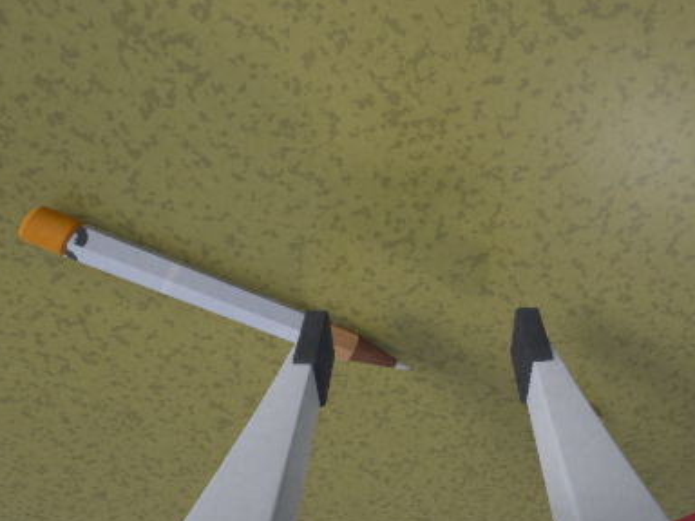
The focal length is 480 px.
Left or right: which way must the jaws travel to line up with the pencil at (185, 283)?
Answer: left
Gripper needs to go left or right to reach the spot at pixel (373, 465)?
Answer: left
